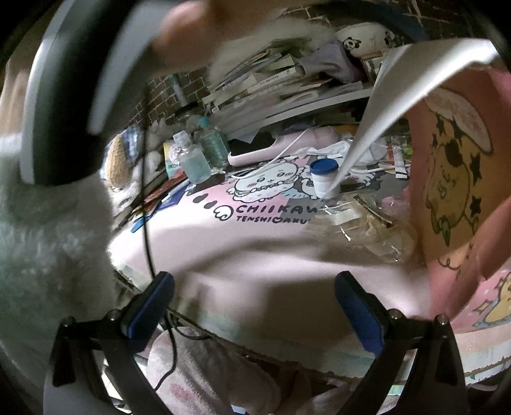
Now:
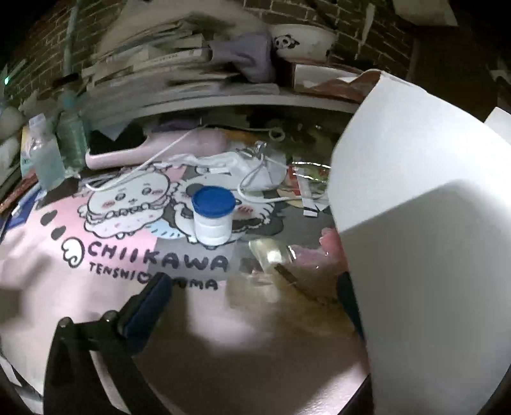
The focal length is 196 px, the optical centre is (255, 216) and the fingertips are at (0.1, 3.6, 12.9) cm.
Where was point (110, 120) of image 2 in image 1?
[242, 131]
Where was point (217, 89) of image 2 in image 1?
[317, 95]
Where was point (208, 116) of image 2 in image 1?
[320, 118]
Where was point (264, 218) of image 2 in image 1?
[366, 182]
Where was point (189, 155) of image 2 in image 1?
[310, 148]
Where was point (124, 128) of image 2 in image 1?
[256, 135]
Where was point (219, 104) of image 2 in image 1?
[323, 106]
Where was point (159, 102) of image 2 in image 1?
[277, 113]
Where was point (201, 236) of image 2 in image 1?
[318, 192]
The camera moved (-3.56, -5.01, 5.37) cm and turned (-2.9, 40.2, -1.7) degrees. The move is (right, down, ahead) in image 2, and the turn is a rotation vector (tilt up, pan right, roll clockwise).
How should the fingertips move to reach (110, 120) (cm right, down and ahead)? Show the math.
In image 1: (242, 131)
Lens distortion: too large to triangulate
Estimated depth: about 18.9 cm
Right of the camera: about -19.8 cm
Down from the camera: about -13.0 cm
From the fingertips = (right, down, depth) - fingertips = (-19.8, -13.0, 18.9) - (0.1, 3.6, 12.9) = (-19.9, -16.6, 6.0) cm
Is that point where the fingertips would close? no
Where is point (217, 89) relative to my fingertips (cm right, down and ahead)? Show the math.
In image 1: (317, 95)
Lens distortion: too large to triangulate
Estimated depth: about 19.8 cm
Right of the camera: about -4.5 cm
Down from the camera: about -15.3 cm
From the fingertips = (right, down, depth) - fingertips = (-4.5, -15.3, 19.8) - (0.1, 3.6, 12.9) = (-4.6, -18.9, 6.9) cm
Is that point where the fingertips would close? no
